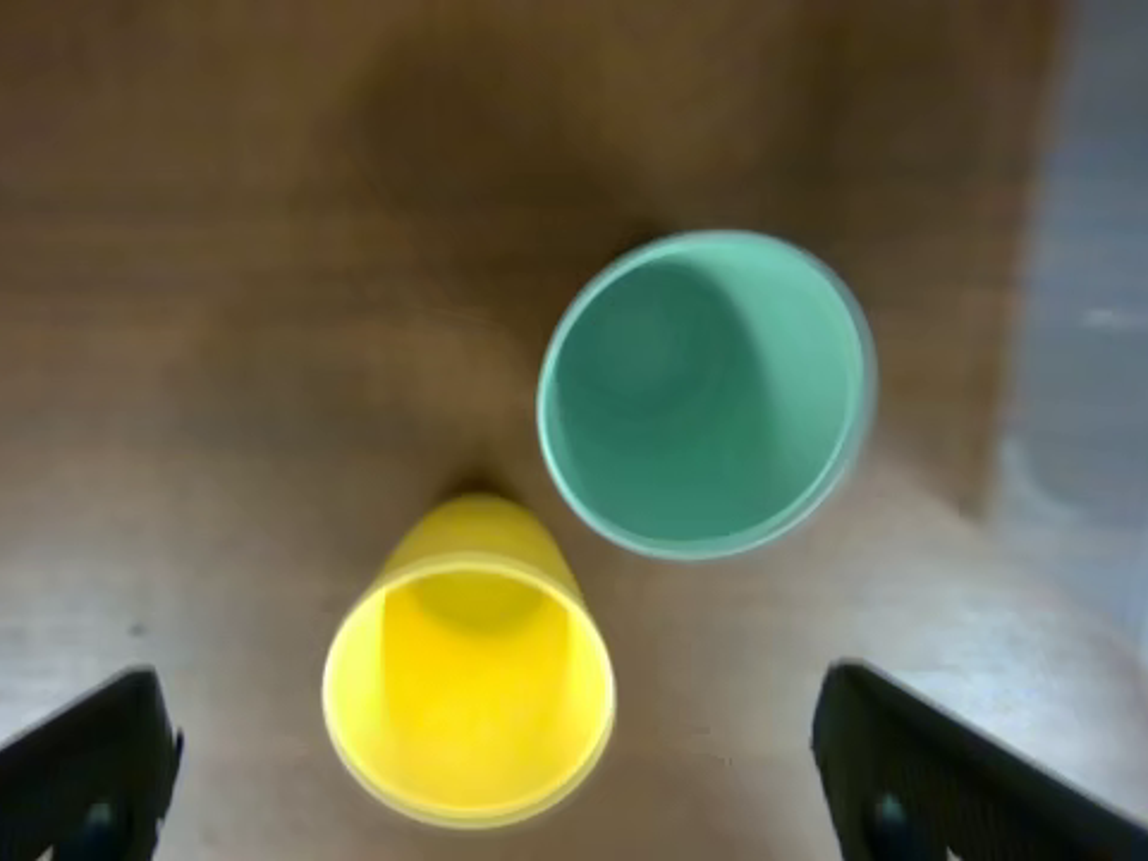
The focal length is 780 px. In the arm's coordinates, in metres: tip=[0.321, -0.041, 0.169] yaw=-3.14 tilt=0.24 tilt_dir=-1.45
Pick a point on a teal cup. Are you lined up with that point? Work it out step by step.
Teal cup: at (709, 367)
Where the gripper would land: (516, 417)
Gap right in the picture ≈ 0.064 m
Gap up in the picture ≈ 0.020 m
Picture right, in the arm's axes = (cos(yaw), sin(yaw)) = (cos(-3.14), sin(-3.14)) = (-1.000, -0.002)
Picture up, in the arm's axes = (-sin(yaw), cos(yaw)) = (0.002, -1.000)
Move = gap right × picture right + gap up × picture up = 0.064 × (-1.000, -0.002) + 0.020 × (0.002, -1.000) = (-0.064, -0.020) m
Target = tip + move = (0.321, -0.041) + (-0.064, -0.020) = (0.257, -0.061) m
Distance to move = √((-0.064)² + (-0.020)²) = 0.067 m
Lined up (within 0.02 m)? 0.067 ≥ 0.02, so no
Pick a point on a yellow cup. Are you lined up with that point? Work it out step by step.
Yellow cup: at (469, 692)
Where the gripper would land: (516, 417)
Gap right in the picture ≈ -0.013 m
Gap up in the picture ≈ -0.086 m
Picture right, in the arm's axes = (cos(yaw), sin(yaw)) = (cos(-3.14), sin(-3.14)) = (-1.000, -0.002)
Picture up, in the arm's axes = (-sin(yaw), cos(yaw)) = (0.002, -1.000)
Move = gap right × picture right + gap up × picture up = -0.013 × (-1.000, -0.002) + (-0.086) × (0.002, -1.000) = (0.013, 0.086) m
Target = tip + move = (0.321, -0.041) + (0.013, 0.086) = (0.334, 0.045) m
Distance to move = √(0.013² + 0.086²) = 0.087 m
Lined up (within 0.02 m)? 0.087 ≥ 0.02, so no
